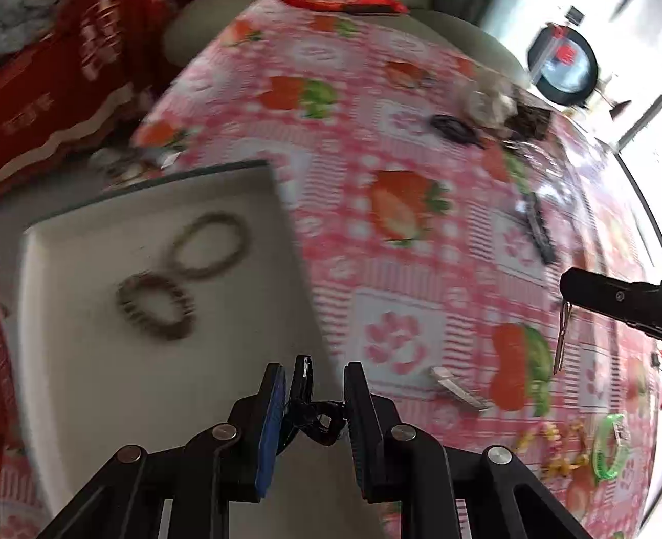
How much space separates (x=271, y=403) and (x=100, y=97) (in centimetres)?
98.6

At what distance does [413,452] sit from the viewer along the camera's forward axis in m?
0.069

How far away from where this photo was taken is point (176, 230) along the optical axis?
21.4cm

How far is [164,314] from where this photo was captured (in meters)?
0.188

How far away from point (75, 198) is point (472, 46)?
129.1 cm

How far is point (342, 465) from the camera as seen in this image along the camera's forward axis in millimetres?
173

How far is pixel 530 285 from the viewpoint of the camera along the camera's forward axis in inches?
10.43

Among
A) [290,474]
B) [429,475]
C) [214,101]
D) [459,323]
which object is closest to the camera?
[429,475]

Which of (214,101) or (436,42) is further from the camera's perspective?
(436,42)

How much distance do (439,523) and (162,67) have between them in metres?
0.971

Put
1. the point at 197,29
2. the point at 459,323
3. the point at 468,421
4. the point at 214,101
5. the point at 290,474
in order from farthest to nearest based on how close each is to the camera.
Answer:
the point at 197,29, the point at 214,101, the point at 459,323, the point at 468,421, the point at 290,474

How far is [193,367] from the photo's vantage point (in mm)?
179

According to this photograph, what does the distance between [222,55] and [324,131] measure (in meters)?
0.197

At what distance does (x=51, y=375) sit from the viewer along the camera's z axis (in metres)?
0.152

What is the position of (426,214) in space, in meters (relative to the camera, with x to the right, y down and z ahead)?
(0.086, -0.050, 0.271)

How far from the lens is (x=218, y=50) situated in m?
0.318

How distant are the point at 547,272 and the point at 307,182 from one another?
0.260 metres

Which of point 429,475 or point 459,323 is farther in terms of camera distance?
point 459,323

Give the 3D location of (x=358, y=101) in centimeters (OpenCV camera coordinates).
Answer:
(3.4, -19.3, 32.4)

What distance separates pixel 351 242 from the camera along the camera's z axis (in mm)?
245

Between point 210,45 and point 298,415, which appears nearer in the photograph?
point 298,415

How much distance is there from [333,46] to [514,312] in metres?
0.419

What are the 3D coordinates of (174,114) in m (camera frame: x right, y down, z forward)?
(-0.161, -0.167, 0.275)
